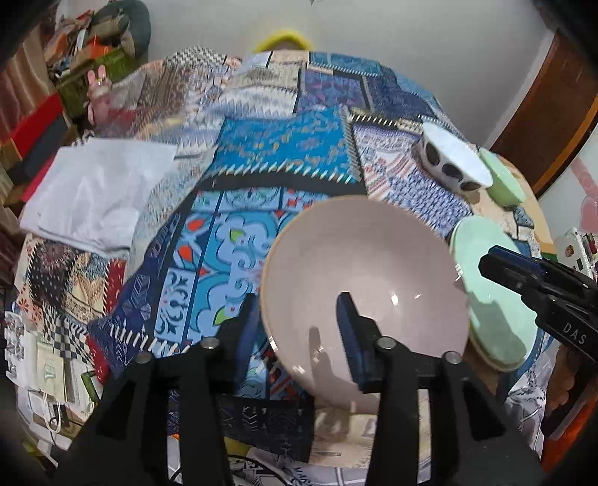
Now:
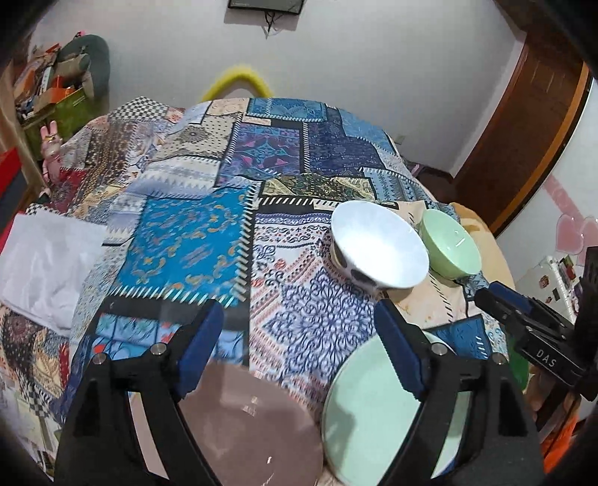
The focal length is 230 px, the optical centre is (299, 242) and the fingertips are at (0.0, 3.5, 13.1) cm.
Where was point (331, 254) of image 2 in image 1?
[421, 157]
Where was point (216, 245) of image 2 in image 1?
[326, 138]
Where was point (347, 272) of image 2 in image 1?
[437, 170]
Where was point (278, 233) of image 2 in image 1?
[375, 140]
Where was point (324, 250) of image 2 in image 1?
[415, 155]
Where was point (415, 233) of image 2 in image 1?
[479, 157]
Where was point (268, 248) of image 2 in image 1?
[370, 148]
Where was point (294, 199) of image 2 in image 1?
[381, 120]
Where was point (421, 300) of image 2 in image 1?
[488, 208]
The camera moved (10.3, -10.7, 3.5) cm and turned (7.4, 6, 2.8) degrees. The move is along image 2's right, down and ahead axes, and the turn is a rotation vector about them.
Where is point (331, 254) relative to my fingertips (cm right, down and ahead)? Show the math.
Match in image 1: (421, 157)
Lens distortion: too large to triangulate
Depth ≈ 27.7 cm
Right of the camera = (x - centre x) × depth / focal length = (331 - 299) × 27.7 / 230 = 3.9 cm
Down from the camera = (y - centre y) × depth / focal length = (254 - 242) × 27.7 / 230 = 1.4 cm
From the fingertips = (right, down, depth) - fingertips = (3.9, 1.4, 27.7) - (0.0, 3.5, 13.1) = (3.9, -2.1, 14.6) cm
Would closing now pinch that exact spot? no
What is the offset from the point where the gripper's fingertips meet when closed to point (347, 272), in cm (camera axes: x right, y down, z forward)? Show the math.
Match in image 1: (437, 170)
Lens distortion: too large to triangulate
Depth ≈ 26.0 cm
Right of the camera = (x - centre x) × depth / focal length = (347 - 299) × 26.0 / 230 = 5.4 cm
Down from the camera = (y - centre y) × depth / focal length = (272 - 242) × 26.0 / 230 = 3.4 cm
From the fingertips = (right, down, depth) - fingertips = (5.4, 3.4, 26.0) - (0.0, 3.5, 13.1) = (5.4, -0.1, 12.9) cm
Would closing now pinch that exact spot? no
